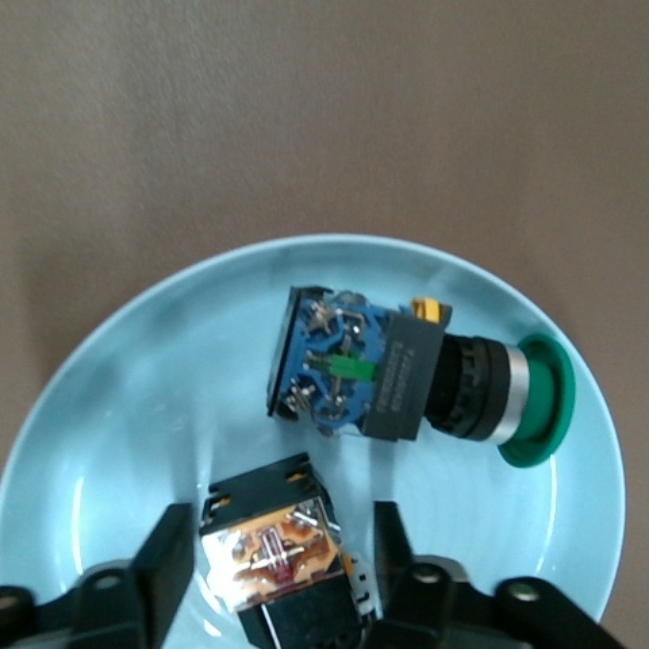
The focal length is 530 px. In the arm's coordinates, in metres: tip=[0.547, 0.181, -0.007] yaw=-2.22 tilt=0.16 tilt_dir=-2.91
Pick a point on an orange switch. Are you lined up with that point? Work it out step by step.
Orange switch: pixel (283, 557)
Where the gripper would land: (283, 528)
Gap right in the image ≈ -0.001 m
Gap up in the image ≈ 0.010 m (measured parallel to the ground, though from here the point appears below the landing spot)
Image right, in the arm's axes = (cos(yaw), sin(yaw)) = (cos(-2.22), sin(-2.22)) = (-0.605, -0.797)
Image up, in the arm's axes = (-sin(yaw), cos(yaw)) = (0.797, -0.605)
Move = gap right × image right + gap up × image up = -0.001 × (-0.605, -0.797) + 0.010 × (0.797, -0.605) = (0.009, -0.005) m
Goal = tip + move = (0.547, 0.181) + (0.009, -0.005) = (0.556, 0.176) m
Length of the move = √(0.009² + (-0.005)²) = 0.010 m
Lined up (within 0.02 m)? 0.010 < 0.02, so yes
